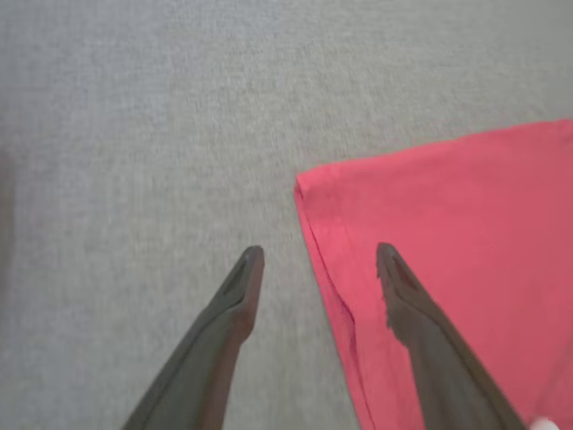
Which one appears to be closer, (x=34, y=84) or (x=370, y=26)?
(x=34, y=84)

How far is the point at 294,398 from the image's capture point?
13.0cm

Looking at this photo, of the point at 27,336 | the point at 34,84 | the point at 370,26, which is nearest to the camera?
the point at 27,336

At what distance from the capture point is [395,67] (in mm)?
183

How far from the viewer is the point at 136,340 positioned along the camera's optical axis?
0.13 metres

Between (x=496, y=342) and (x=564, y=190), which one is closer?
(x=496, y=342)

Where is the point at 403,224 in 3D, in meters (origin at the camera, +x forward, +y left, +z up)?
(0.153, -0.064, -0.005)

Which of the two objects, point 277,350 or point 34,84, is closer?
point 277,350

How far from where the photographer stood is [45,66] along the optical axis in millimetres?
163

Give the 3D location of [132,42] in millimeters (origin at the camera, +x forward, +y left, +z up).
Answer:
(172, 85, 96)

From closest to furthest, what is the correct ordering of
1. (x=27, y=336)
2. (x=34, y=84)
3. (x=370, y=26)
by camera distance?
(x=27, y=336) < (x=34, y=84) < (x=370, y=26)

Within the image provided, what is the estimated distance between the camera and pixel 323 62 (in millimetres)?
178

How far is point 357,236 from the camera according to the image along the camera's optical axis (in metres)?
0.15

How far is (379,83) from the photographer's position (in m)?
0.18

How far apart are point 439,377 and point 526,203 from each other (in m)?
0.16

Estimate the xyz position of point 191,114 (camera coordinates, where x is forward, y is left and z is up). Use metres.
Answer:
(0.161, 0.050, 0.053)

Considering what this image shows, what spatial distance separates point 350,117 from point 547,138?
140 mm

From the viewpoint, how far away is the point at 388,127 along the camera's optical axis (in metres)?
0.17

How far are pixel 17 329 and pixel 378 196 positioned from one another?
177mm

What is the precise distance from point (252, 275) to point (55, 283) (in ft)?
0.34

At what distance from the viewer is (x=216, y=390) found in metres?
0.07

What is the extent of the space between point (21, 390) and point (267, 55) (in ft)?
0.66

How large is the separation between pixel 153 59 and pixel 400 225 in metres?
0.16
